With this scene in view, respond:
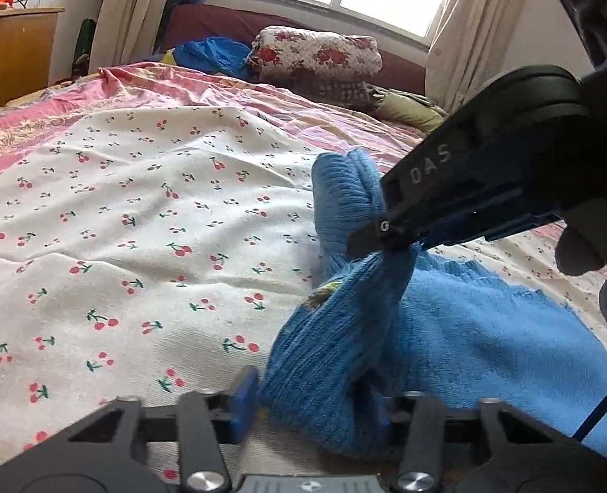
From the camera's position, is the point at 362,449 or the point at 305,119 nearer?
the point at 362,449

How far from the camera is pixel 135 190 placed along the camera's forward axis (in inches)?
11.08

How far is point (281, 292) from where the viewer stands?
0.753ft

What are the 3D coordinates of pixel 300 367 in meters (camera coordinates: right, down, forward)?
(-0.001, 0.047, 0.134)

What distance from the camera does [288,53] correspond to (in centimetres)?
144.7

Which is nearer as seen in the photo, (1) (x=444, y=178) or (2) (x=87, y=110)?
(1) (x=444, y=178)

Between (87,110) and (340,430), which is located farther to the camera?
(87,110)

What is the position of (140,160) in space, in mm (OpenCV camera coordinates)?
(-180, -100, 363)

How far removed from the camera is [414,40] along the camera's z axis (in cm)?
198.4

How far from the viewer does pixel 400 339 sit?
178 millimetres

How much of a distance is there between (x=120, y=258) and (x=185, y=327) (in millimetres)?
77

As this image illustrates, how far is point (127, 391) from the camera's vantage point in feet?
0.43

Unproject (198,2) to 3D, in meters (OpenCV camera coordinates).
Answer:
(-0.646, -1.552, 1.785)

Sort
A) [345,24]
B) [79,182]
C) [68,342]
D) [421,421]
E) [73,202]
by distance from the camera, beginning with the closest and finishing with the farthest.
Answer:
1. [421,421]
2. [68,342]
3. [73,202]
4. [79,182]
5. [345,24]

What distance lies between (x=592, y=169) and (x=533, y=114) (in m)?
0.03

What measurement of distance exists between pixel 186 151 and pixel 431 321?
28.8 cm

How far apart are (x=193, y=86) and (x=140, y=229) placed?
0.71m

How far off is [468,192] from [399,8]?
253.7 centimetres

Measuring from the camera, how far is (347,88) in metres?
1.60

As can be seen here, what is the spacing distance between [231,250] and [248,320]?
76 mm

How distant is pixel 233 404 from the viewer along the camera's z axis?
10.2cm

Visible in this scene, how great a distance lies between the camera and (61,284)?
174 mm

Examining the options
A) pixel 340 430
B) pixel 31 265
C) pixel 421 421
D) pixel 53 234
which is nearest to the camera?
pixel 421 421
